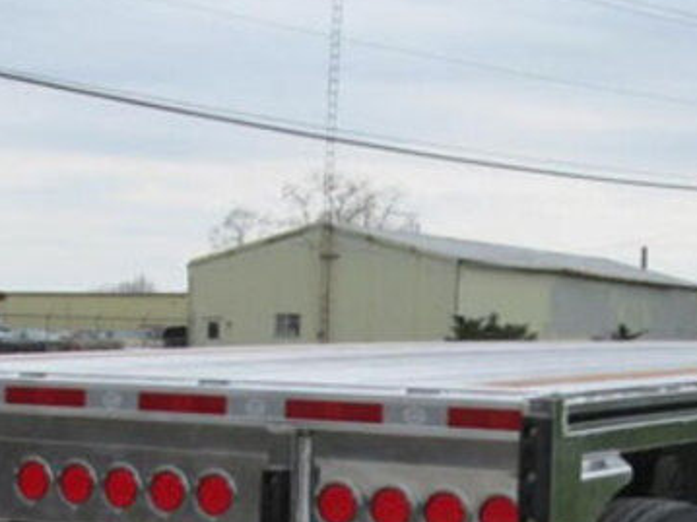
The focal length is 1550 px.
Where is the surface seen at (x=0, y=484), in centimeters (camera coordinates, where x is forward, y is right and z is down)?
(457, -99, 64)

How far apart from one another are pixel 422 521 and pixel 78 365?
5.46 feet

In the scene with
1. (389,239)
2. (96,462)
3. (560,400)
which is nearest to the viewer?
(560,400)

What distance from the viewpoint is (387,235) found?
54.9 meters

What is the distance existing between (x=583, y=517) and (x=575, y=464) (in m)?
0.14

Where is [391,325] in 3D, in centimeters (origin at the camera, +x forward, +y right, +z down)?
(5421, 149, 223)

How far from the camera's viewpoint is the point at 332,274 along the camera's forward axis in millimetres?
56184

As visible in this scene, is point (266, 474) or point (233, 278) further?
point (233, 278)

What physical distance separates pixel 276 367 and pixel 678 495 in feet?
4.46

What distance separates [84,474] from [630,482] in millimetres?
1513

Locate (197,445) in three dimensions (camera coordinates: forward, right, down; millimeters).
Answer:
(4177, -400, 491)

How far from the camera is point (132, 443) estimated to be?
4.31 m

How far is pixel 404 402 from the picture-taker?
383 cm

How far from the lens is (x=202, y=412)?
4.15 m

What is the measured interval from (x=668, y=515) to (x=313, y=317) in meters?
52.5

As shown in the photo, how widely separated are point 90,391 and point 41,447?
247 mm

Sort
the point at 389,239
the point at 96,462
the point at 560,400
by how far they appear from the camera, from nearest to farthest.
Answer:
1. the point at 560,400
2. the point at 96,462
3. the point at 389,239

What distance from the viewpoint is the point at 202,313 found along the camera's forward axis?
198ft

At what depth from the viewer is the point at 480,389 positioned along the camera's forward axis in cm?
385

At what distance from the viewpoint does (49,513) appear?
446 cm

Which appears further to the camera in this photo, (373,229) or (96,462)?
(373,229)

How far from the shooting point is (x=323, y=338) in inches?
2136

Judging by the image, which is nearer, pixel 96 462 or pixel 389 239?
pixel 96 462
